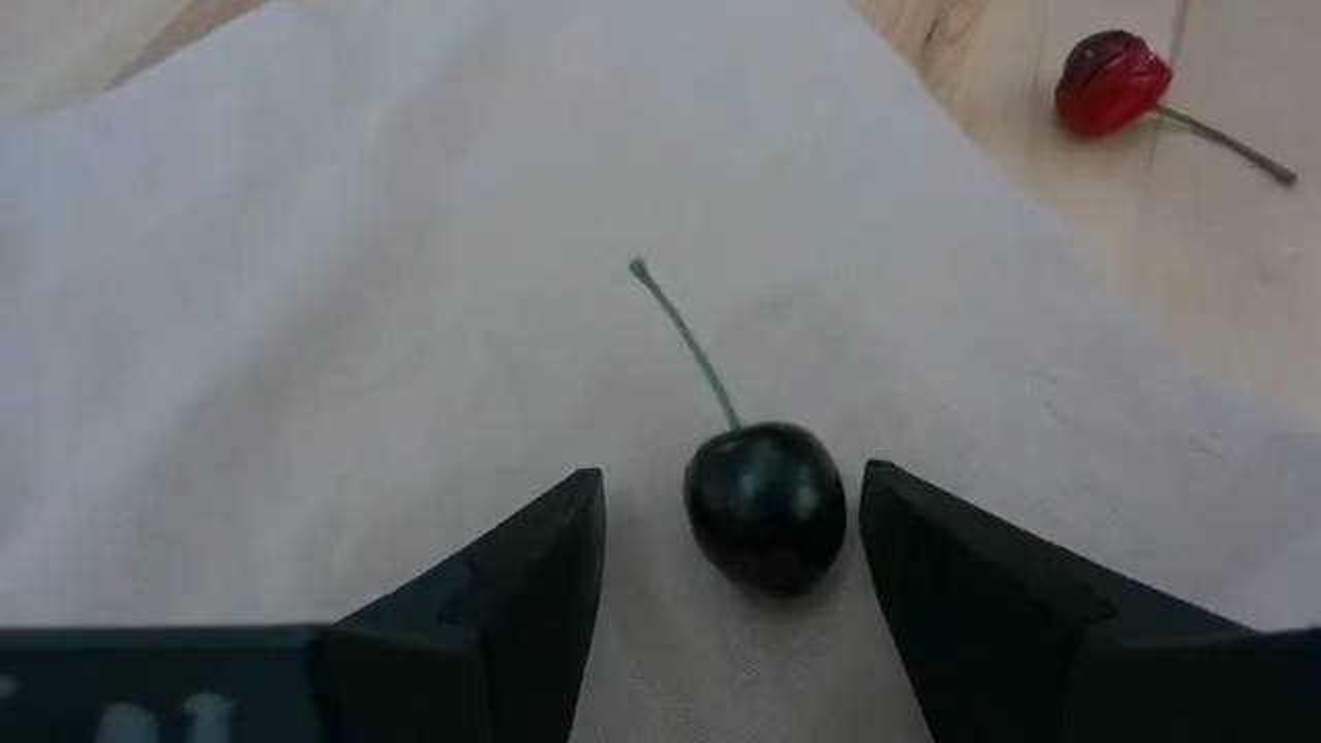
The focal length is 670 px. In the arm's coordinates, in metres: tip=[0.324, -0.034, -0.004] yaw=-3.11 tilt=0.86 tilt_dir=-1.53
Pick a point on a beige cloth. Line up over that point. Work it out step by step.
Beige cloth: at (413, 310)
Where the gripper would land: (729, 494)
Error right in the picture ≈ -0.062 m
Error up in the picture ≈ 0.041 m
Picture right, in the arm's axes = (cos(yaw), sin(yaw)) = (cos(-3.11), sin(-3.11)) = (-1.000, -0.032)
Picture up, in the arm's axes = (-sin(yaw), cos(yaw)) = (0.032, -1.000)
Move = error right * picture right + error up * picture up = -0.062 * (-1.000, -0.032) + 0.041 * (0.032, -1.000) = (0.063, -0.039) m
New position = tip + move = (0.324, -0.034) + (0.063, -0.039) = (0.387, -0.073) m
Distance to move = sqrt(0.063^2 + (-0.039)^2) = 0.074 m
Already lined up (within 0.02 m)? 0.074 >= 0.02, so no
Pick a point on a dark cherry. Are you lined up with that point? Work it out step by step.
Dark cherry: at (764, 502)
Where the gripper would land: (729, 494)
Error right in the picture ≈ 0.005 m
Error up in the picture ≈ -0.004 m
Picture right, in the arm's axes = (cos(yaw), sin(yaw)) = (cos(-3.11), sin(-3.11)) = (-1.000, -0.032)
Picture up, in the arm's axes = (-sin(yaw), cos(yaw)) = (0.032, -1.000)
Move = error right * picture right + error up * picture up = 0.005 * (-1.000, -0.032) + (-0.004) * (0.032, -1.000) = (-0.005, 0.004) m
New position = tip + move = (0.324, -0.034) + (-0.005, 0.004) = (0.319, -0.030) m
Distance to move = sqrt((-0.005)^2 + 0.004^2) = 0.006 m
Lined up (within 0.02 m)? 0.006 < 0.02, so yes
